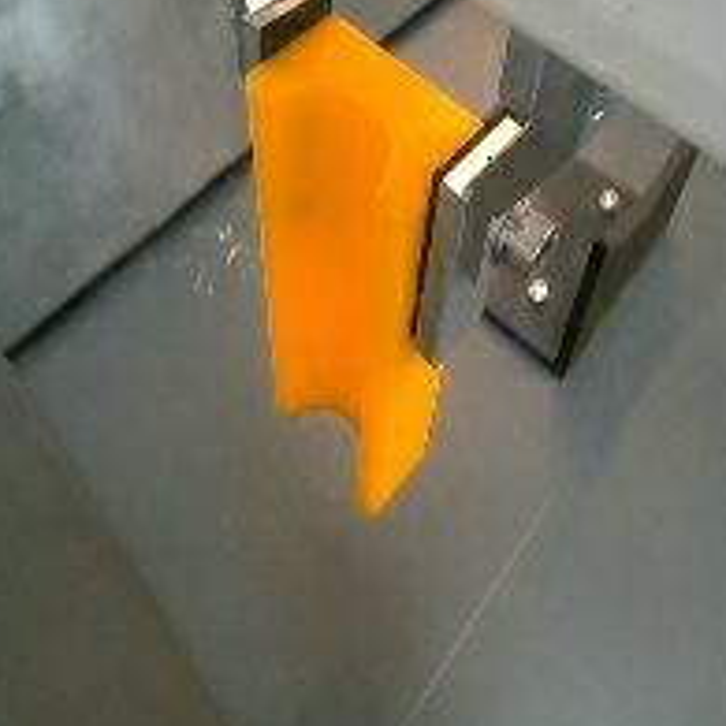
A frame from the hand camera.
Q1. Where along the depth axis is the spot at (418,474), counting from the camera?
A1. 11.3 in

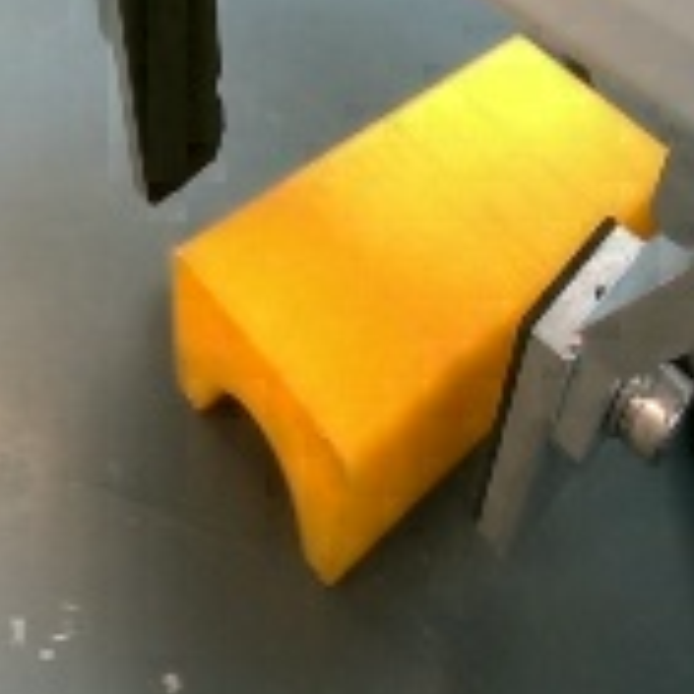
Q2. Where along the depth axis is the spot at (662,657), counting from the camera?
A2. 5.5 in

